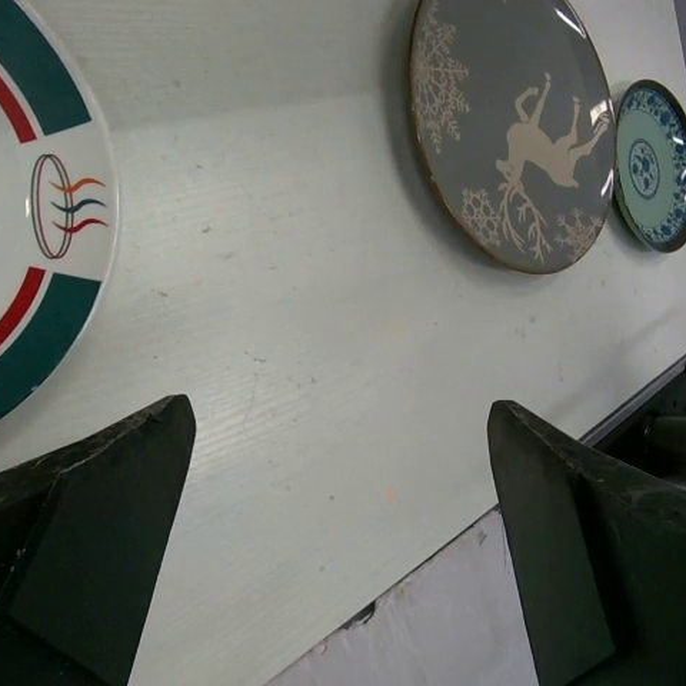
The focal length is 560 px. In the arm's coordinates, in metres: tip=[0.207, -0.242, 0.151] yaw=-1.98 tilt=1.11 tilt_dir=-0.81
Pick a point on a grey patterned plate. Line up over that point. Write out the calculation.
Grey patterned plate: at (509, 93)
Where the gripper would land: (167, 403)
Offset right in the picture ≈ 0.223 m
Offset up in the picture ≈ 0.213 m
Picture right, in the arm's axes = (cos(yaw), sin(yaw)) = (cos(-1.98), sin(-1.98)) = (-0.398, -0.917)
Picture up, in the arm's axes = (-sin(yaw), cos(yaw)) = (0.917, -0.398)
Move = offset right × picture right + offset up × picture up = 0.223 × (-0.398, -0.917) + 0.213 × (0.917, -0.398) = (0.107, -0.289) m
Goal = tip + move = (0.207, -0.242) + (0.107, -0.289) = (0.314, -0.531) m
Length of the move = √(0.107² + (-0.289)²) = 0.308 m
Lined up already (within 0.02 m)? 0.308 ≥ 0.02, so no
